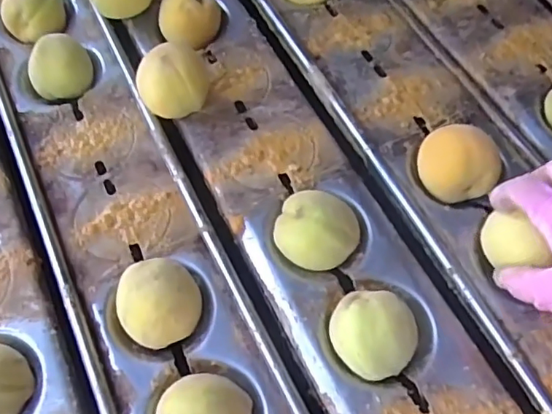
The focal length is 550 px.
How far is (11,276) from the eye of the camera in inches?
17.64

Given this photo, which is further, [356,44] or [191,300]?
[356,44]

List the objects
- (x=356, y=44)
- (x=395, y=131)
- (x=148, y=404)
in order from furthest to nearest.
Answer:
(x=356, y=44), (x=395, y=131), (x=148, y=404)

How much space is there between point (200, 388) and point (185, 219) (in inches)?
6.08

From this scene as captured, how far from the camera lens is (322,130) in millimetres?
518

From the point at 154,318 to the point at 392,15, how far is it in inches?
15.79

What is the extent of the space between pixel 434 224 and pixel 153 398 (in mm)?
266

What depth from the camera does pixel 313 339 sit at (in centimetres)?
43.0

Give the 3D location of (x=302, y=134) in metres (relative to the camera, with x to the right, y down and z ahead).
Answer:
(0.025, -0.067, 0.513)

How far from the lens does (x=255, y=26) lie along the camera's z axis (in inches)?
22.79

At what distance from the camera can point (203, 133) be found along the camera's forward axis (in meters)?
0.516

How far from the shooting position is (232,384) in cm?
40.3

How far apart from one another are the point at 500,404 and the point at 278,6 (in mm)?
432

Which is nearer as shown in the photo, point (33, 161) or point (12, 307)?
point (12, 307)

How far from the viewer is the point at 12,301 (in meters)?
0.440

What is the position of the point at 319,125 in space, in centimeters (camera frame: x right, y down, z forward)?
(4.0, -7.6, 52.0)

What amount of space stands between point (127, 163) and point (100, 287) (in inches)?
4.80

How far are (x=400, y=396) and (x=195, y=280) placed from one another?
18.0cm

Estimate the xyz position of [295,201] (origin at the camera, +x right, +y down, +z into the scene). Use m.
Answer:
(0.016, -0.004, 0.450)

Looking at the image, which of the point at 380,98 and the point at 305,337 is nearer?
the point at 305,337

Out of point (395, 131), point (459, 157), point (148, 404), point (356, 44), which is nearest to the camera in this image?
point (148, 404)

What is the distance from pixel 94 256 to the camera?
0.459 meters

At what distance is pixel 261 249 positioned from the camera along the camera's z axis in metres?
0.464
